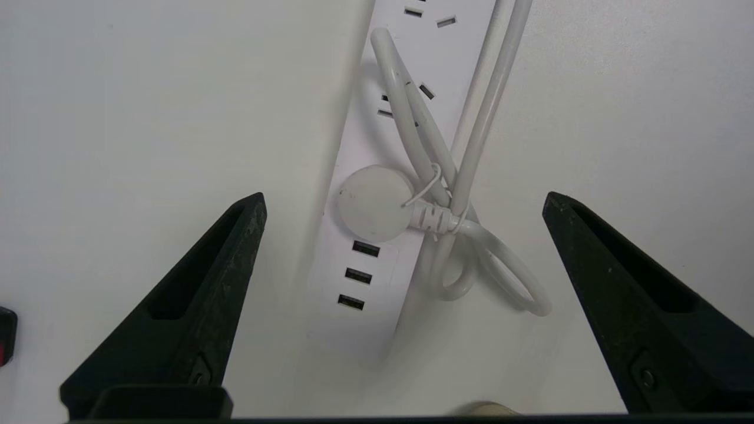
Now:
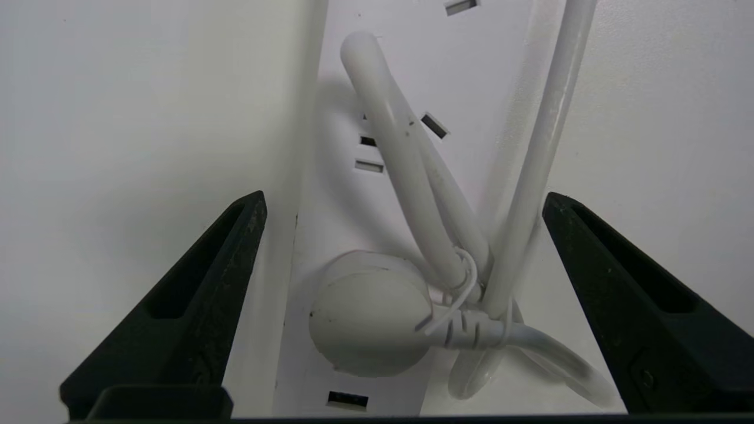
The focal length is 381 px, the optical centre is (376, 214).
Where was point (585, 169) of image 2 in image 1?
[542, 140]
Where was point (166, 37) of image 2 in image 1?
[273, 39]
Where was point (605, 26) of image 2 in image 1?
[555, 42]
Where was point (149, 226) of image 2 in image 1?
[243, 160]
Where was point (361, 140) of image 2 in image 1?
[382, 97]
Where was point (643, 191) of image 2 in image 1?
[586, 159]
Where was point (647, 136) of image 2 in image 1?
[587, 120]
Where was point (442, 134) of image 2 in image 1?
[431, 96]
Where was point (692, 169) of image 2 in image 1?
[622, 145]
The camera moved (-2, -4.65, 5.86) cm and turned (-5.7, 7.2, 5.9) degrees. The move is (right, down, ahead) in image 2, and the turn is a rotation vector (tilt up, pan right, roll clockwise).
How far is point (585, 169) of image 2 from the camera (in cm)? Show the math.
In image 1: (542, 140)
Lens distortion: small
With the camera's turn undone = (542, 140) rotated by (5.7, -7.2, -5.9) degrees = (481, 90)
Shift in x = 481 - 585 = -104 px
Pixels from centre = 481 - 376 = 105 px
Depth = (focal length × move right - pixels from centre × move ahead) / shift = (381 × (-2) - 105 × 5.86) / (-104) = (-762 - 615.3) / (-104) = -1377.3 / (-104) = 13.2 cm
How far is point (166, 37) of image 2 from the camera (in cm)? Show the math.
In image 1: (273, 39)
Lens distortion: small
With the camera's turn undone = (273, 39) rotated by (5.7, -7.2, -5.9) degrees = (191, -4)
Shift in y = -4 - 37 = -41 px
Pixels from centre = -4 - 214 = -218 px
Depth = (focal length × move down - pixels from centre × move ahead) / shift = (381 × (-4.65) - (-218) × 5.86) / (-41) = (-1771.65 - (-1277.48)) / (-41) = -494.17 / (-41) = 12.1 cm
